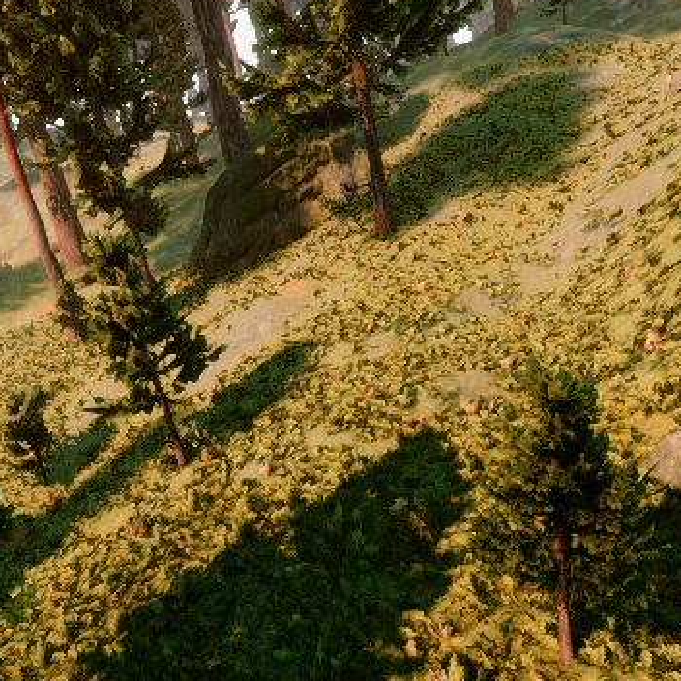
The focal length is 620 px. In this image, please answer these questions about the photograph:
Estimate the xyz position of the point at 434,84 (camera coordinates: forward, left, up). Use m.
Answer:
(38.11, -5.24, 14.92)

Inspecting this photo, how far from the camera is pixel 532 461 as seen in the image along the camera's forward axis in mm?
6812

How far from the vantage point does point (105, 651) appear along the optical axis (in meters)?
10.1

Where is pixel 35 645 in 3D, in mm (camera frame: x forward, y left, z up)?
(11449, 6106, -6105)

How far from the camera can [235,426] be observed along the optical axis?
1668 centimetres

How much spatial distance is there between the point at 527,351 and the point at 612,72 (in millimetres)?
20601

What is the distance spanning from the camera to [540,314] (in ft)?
56.1

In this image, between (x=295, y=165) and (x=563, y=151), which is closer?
(x=563, y=151)

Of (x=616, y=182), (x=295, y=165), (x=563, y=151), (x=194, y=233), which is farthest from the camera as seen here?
(x=194, y=233)

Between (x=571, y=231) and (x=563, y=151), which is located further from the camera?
(x=563, y=151)

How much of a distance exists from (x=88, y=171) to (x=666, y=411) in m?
23.0

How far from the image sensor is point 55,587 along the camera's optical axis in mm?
13364

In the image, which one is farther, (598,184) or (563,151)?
(563,151)

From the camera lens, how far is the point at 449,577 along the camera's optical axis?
8702mm

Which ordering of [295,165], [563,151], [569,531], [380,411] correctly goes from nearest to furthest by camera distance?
[569,531] < [380,411] < [563,151] < [295,165]

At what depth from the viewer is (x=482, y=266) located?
20.4m

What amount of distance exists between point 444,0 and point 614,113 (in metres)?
8.32

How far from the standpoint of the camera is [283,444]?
14.2 m

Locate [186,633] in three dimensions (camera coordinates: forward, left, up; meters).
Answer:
(9.54, 2.51, -4.76)

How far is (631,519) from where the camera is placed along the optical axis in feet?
20.8

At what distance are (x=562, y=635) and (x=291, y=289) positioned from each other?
16791mm

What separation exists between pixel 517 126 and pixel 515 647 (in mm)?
25540

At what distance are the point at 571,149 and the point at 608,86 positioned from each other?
19.2 feet
